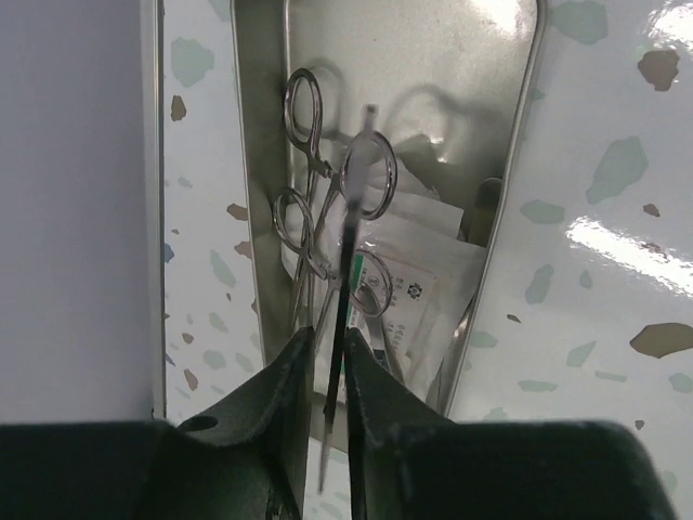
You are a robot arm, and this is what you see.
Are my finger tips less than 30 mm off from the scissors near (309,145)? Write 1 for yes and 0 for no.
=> 0
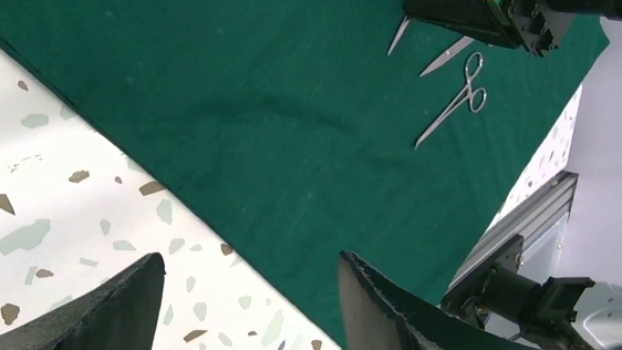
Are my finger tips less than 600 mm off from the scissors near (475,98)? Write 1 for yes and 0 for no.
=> 1
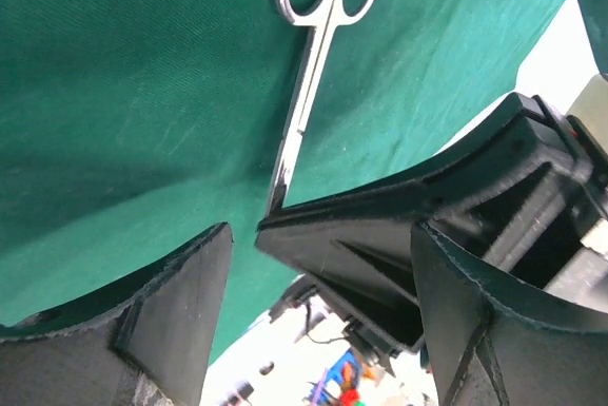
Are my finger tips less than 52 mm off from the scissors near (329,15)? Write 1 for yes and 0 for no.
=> 0
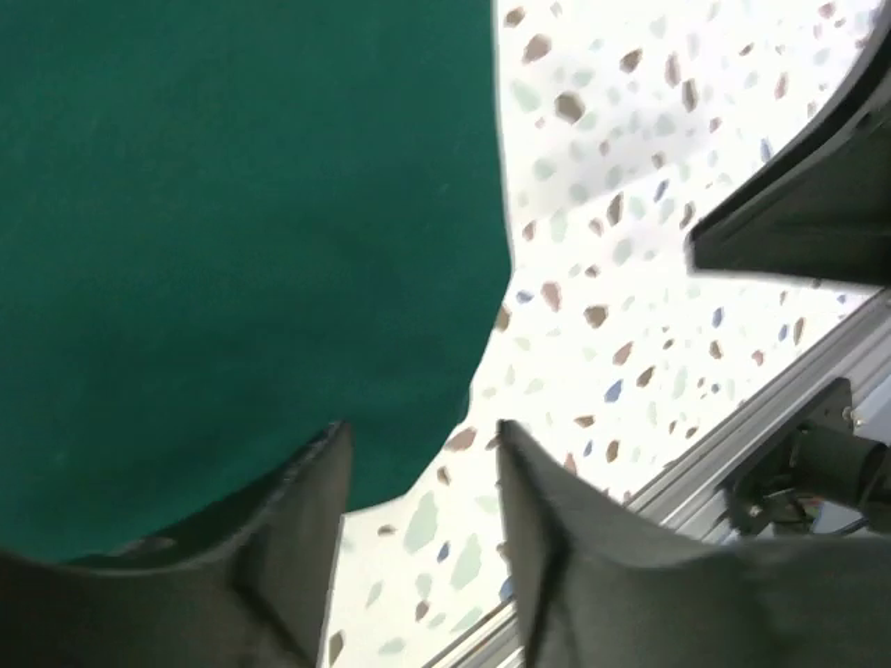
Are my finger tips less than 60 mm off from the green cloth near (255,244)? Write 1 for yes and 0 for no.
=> 0
